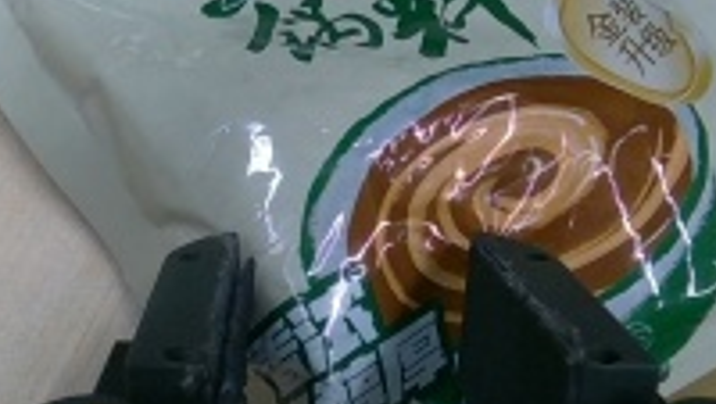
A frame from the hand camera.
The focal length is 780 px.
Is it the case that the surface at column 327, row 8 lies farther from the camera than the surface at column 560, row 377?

yes

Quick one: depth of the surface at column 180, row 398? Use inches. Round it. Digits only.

3

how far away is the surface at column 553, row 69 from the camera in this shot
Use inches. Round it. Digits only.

5

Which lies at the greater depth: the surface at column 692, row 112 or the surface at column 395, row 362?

surface at column 692, row 112

